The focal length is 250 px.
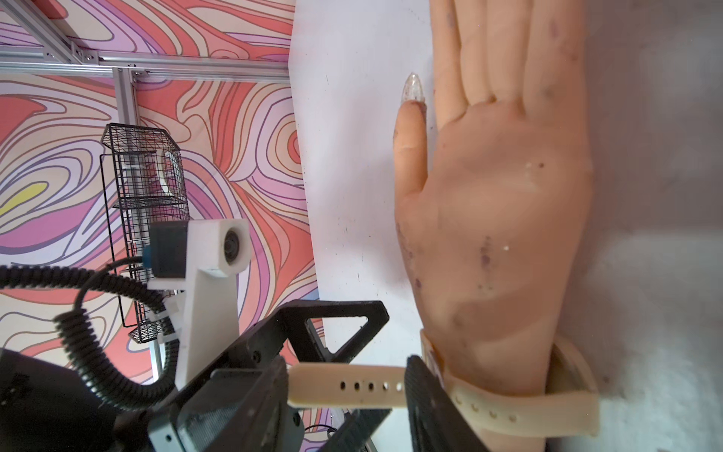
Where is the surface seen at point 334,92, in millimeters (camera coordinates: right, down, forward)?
(-20, -165, 336)

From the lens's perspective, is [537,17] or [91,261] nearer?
[537,17]

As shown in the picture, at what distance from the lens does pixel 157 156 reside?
1.539 feet

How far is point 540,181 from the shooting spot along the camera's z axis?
7.6 cm

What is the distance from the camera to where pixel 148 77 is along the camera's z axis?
1.960ft

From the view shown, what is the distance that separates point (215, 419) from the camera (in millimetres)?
98

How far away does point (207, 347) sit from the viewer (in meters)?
0.15

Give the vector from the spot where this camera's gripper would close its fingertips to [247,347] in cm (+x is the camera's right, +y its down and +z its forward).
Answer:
(-6.2, 1.7, 5.6)

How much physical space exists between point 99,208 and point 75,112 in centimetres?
20.1

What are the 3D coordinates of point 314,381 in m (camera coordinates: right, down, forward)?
(-0.014, 0.057, 0.099)

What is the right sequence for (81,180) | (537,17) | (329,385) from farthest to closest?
(81,180), (329,385), (537,17)

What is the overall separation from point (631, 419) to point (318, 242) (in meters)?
0.51

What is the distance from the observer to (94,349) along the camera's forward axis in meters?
0.11

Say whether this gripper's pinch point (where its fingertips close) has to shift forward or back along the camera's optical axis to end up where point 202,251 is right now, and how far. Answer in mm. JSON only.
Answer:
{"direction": "forward", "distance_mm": 45}

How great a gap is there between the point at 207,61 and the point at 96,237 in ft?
1.49

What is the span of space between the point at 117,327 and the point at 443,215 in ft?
2.48

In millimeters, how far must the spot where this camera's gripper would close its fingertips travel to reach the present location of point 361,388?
13

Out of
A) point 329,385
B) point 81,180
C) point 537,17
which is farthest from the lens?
point 81,180

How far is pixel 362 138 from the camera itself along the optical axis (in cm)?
26.7

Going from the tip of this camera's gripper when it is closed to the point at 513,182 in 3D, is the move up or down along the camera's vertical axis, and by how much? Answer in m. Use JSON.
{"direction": "up", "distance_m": 0.064}

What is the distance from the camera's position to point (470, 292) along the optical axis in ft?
0.30

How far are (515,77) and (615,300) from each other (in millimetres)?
79

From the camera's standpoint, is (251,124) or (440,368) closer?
(440,368)

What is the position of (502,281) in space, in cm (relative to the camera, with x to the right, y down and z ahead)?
(5.1, 1.7, 8.5)

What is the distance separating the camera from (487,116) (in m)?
0.09

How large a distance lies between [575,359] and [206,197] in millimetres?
704
